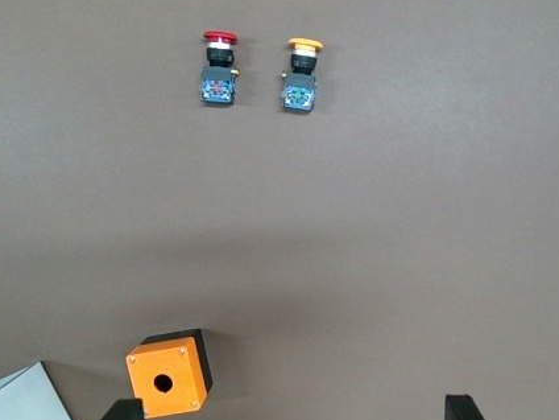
Can you tell how far the spot at pixel [521, 278] is from the camera? Report lengths in millimetres. Answer in JSON.
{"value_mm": 594}
Checking: how far is the red-capped button at [219, 69] from my camera right now? Report lengths in millimetres. Answer in JSON.
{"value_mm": 580}
In this picture, how far from the camera is the orange-capped button at [301, 75]? Report lengths in millimetres. Answer in JSON.
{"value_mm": 572}
how far apart the red-capped button at [219, 69] and the orange-capped button at [301, 75]
Report lengths in millimetres. Answer in JSON.
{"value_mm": 91}
Find the real distance, not the image one, between the spot at pixel [274, 225] and the orange box at [168, 374]. Report lengths in millimetres. Answer in JSON.
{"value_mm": 209}
The orange box at [168, 374] — depth? Report lengths in millimetres. Answer in JSON.
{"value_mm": 587}
How far away from the viewer does the spot at pixel [545, 288] sit? Report lengths in millimetres. Answer in JSON.
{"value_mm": 592}
How far does the spot at pixel [331, 38] lie from the point of view of this shot? Report lengths in millimetres. Answer in JSON.
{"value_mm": 588}
